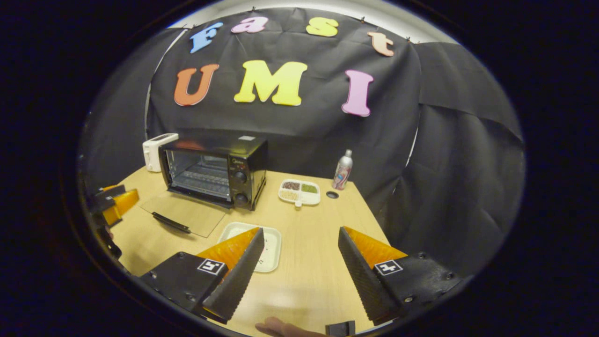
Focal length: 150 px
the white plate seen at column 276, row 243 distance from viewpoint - 13.3 in
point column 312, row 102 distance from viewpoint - 26.6 in
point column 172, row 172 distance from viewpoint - 15.5 in
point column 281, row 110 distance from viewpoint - 27.4 in
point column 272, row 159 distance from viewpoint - 31.8 in
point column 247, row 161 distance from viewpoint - 14.1 in
